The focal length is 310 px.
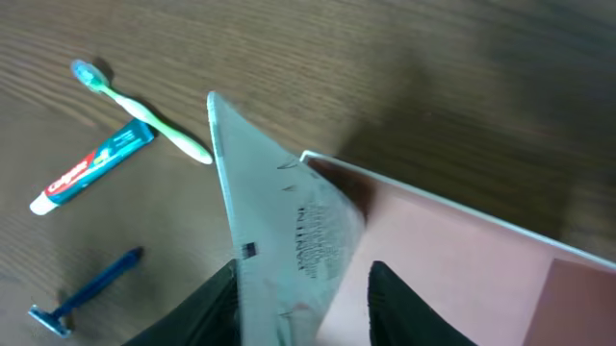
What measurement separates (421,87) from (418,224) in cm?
11.7

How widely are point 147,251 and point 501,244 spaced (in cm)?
31.5

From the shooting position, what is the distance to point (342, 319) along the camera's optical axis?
0.852 feet

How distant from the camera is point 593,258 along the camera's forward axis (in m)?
0.156

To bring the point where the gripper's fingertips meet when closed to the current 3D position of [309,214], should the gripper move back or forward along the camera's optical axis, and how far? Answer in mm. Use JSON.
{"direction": "forward", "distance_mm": 23}

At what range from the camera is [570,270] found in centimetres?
21.2

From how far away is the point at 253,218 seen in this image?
8.3cm

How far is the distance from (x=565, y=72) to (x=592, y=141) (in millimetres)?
59

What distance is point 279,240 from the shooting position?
9.4 centimetres

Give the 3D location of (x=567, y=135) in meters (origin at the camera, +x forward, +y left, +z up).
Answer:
(0.243, -0.207, 0.029)

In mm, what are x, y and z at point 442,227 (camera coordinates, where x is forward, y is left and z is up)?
(255, -112, -46)

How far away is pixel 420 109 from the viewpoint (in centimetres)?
26.8

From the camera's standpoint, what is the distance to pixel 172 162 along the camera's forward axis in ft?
1.015

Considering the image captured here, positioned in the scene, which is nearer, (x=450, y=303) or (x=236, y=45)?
(x=450, y=303)

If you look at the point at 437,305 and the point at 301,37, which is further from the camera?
the point at 301,37

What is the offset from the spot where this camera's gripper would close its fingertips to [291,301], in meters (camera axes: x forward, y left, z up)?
(0.001, 0.004, -0.005)

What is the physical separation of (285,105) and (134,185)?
0.174 m

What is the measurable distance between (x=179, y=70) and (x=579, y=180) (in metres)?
0.368

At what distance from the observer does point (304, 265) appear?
0.357 ft

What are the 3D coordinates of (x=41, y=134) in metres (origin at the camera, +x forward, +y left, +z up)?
(0.348, 0.296, 0.042)

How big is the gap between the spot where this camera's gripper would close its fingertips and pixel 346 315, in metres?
0.189

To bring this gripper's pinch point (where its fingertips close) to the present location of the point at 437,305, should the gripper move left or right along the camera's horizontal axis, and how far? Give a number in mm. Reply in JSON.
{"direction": "right", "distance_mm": 106}

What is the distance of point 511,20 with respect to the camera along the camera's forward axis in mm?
262

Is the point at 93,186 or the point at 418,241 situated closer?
the point at 418,241

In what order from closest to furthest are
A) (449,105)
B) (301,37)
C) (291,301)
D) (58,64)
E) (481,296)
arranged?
(291,301), (481,296), (449,105), (301,37), (58,64)

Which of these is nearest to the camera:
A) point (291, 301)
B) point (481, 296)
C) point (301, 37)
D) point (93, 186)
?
point (291, 301)

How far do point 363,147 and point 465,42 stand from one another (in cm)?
12.6
